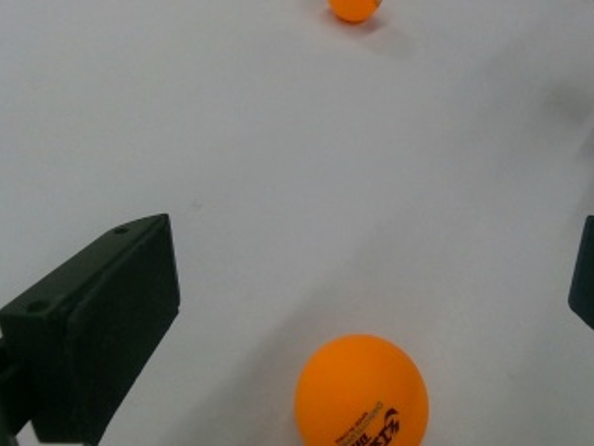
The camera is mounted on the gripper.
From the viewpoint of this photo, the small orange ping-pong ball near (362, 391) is 10.5 centimetres away.
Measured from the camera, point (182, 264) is 16.6 centimetres away.
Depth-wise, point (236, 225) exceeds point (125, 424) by 4.7 centimetres.
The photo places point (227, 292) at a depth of 16.0 centimetres.
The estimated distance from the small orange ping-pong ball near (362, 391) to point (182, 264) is 9.2 centimetres.
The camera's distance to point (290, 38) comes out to 26.7 centimetres.
